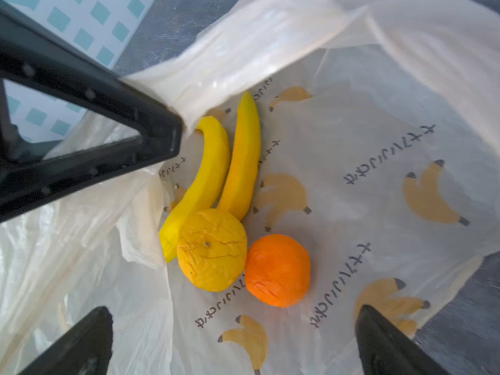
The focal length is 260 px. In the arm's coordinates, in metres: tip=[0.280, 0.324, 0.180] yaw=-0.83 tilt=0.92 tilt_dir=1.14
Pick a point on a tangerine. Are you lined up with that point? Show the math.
Tangerine: at (277, 271)
Where the gripper would land if lowered straight down: (317, 302)
Error right in the picture ≈ -0.026 m
Error up in the picture ≈ 0.024 m
Picture right, in the arm's axes = (cos(yaw), sin(yaw)) = (cos(-0.83), sin(-0.83)) = (0.675, -0.738)
Picture up, in the arm's axes = (-sin(yaw), cos(yaw)) = (0.738, 0.675)
Move = error right · picture right + error up · picture up = -0.026 · (0.675, -0.738) + 0.024 · (0.738, 0.675) = (0.000, 0.035) m
Target = tip + move = (0.280, 0.324) + (0.000, 0.035) = (0.280, 0.359) m
Distance to move = √(0.000² + 0.035²) = 0.035 m
Lined up (within 0.02 m)? 0.035 ≥ 0.02, so no
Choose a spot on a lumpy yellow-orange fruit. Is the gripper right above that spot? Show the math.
Lumpy yellow-orange fruit: at (212, 255)
Where the gripper would land if lowered straight down: (317, 302)
Error right in the picture ≈ -0.072 m
Error up in the picture ≈ 0.035 m
Picture right, in the arm's axes = (cos(yaw), sin(yaw)) = (cos(-0.83), sin(-0.83)) = (0.675, -0.738)
Picture up, in the arm's axes = (-sin(yaw), cos(yaw)) = (0.738, 0.675)
Move = error right · picture right + error up · picture up = -0.072 · (0.675, -0.738) + 0.035 · (0.738, 0.675) = (-0.023, 0.077) m
Target = tip + move = (0.280, 0.324) + (-0.023, 0.077) = (0.257, 0.401) m
Distance to move = √((-0.023)² + 0.077²) = 0.080 m
Lined up (within 0.02 m)? 0.080 ≥ 0.02, so no
